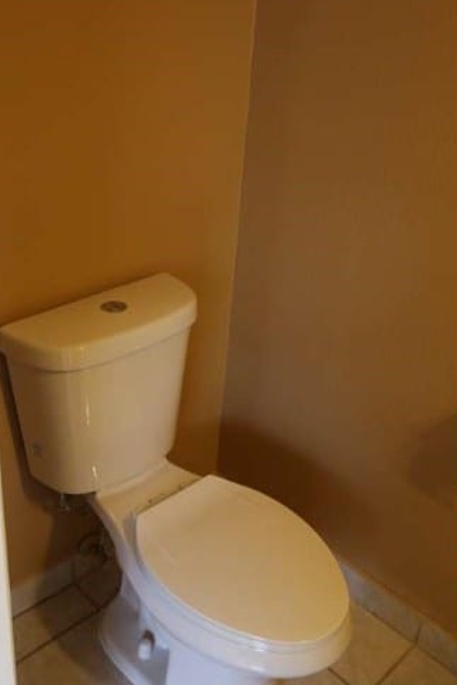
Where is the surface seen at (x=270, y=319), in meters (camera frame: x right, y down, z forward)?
(0.11, -0.06, 1.81)

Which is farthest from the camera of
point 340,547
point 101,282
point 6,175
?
point 340,547

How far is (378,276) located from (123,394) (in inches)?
23.6

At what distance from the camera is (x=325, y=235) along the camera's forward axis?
163cm

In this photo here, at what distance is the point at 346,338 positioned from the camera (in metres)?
1.67

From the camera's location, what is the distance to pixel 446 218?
1410 mm

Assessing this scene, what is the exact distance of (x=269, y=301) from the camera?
1.80 meters

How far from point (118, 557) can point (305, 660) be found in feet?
1.41

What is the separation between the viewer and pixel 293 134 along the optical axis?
1605mm

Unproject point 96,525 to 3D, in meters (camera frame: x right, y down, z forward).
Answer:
(-0.34, 0.47, 1.85)

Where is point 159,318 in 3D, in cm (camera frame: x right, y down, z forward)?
(-14, -5, 144)

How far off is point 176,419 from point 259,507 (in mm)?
295

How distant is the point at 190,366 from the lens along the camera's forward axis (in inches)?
73.2

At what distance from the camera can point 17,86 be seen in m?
1.24

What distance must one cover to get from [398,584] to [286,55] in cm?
127

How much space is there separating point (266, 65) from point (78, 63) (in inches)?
18.9

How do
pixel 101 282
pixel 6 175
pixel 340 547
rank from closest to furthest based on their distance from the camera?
1. pixel 6 175
2. pixel 101 282
3. pixel 340 547

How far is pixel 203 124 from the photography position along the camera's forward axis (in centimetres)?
159

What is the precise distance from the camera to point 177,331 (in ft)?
4.89

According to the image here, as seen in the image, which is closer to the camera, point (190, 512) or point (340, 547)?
point (190, 512)

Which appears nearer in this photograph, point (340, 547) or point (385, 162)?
point (385, 162)

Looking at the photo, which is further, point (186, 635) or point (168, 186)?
point (168, 186)

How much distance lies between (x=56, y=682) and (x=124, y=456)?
0.54 meters
